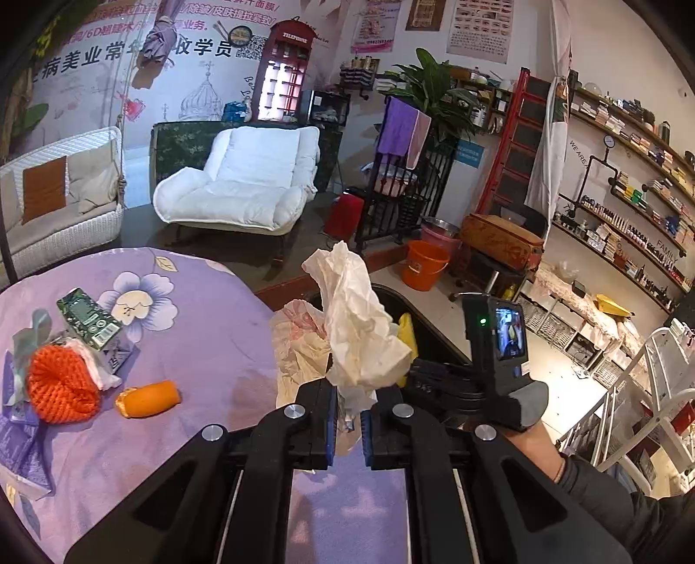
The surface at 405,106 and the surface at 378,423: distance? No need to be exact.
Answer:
approx 62 inches
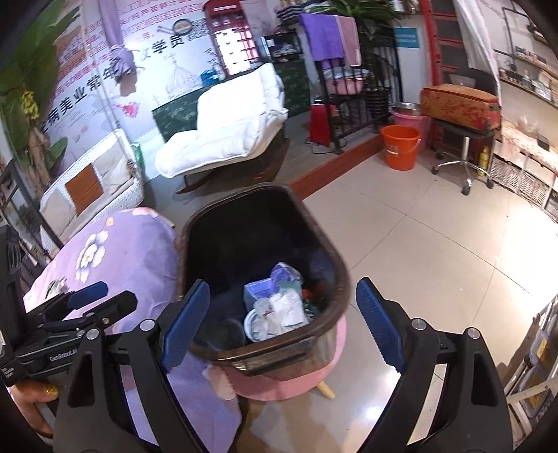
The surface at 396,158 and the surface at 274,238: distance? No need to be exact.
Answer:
approx 49 inches
